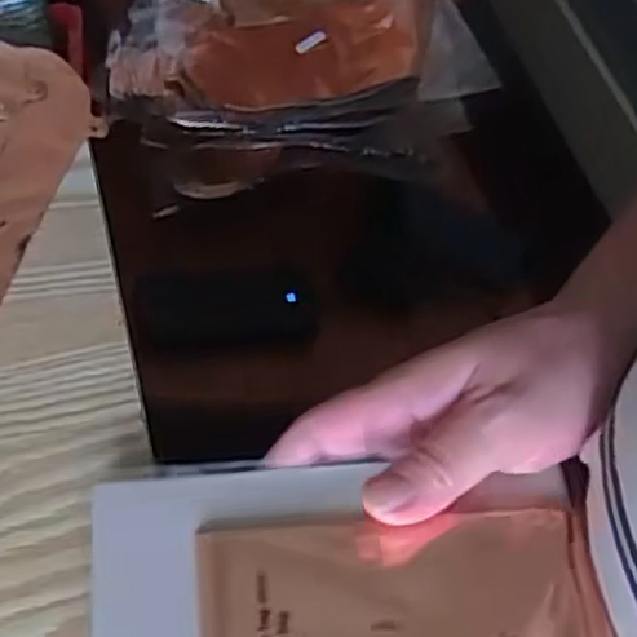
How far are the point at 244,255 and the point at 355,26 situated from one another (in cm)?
25.7

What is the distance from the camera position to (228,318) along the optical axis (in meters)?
0.778

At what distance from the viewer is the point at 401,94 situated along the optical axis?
2.662ft

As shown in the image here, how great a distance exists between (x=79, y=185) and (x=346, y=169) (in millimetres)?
418

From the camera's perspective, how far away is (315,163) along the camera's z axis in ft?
2.618

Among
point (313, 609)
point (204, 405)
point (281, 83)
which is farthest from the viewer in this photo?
point (281, 83)

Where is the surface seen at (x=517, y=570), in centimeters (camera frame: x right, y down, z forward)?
(6.3, 8.1, 28.6)

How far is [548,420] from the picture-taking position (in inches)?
11.37

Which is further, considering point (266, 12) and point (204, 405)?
point (266, 12)

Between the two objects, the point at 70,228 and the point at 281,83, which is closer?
the point at 70,228

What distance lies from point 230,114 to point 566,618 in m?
0.601

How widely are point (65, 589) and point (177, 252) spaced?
54.2cm

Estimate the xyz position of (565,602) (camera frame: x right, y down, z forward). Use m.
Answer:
(0.076, 0.089, 0.281)

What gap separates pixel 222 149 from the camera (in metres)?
0.788

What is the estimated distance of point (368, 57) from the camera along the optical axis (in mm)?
848

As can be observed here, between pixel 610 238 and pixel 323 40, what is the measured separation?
1.838 feet

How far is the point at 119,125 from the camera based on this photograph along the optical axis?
763mm

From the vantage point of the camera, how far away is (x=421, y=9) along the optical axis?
90.1 cm

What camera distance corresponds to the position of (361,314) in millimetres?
825

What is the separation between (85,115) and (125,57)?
0.429m

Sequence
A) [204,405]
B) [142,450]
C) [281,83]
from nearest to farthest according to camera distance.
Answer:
[142,450] → [204,405] → [281,83]

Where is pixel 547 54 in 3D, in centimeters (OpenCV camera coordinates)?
(41.1, -48.1, 168.0)

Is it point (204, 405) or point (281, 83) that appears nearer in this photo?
point (204, 405)
